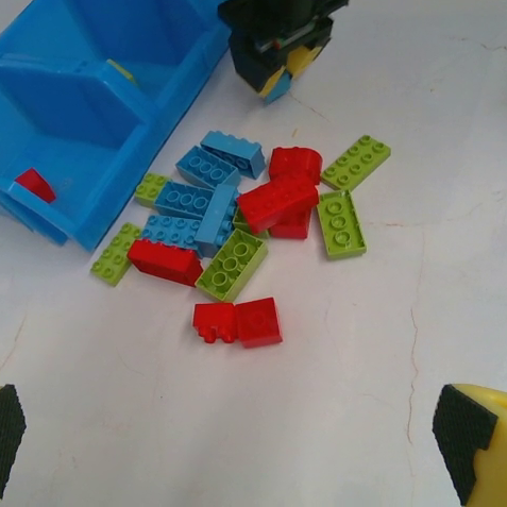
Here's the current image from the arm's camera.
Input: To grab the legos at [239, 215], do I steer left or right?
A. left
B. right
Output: B
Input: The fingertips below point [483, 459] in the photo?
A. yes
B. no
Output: B
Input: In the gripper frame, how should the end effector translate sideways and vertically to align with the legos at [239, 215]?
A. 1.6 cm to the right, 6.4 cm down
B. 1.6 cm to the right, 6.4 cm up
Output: A
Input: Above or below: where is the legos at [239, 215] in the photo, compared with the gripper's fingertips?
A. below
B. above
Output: B
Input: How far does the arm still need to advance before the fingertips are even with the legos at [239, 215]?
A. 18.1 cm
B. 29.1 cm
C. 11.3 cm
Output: B
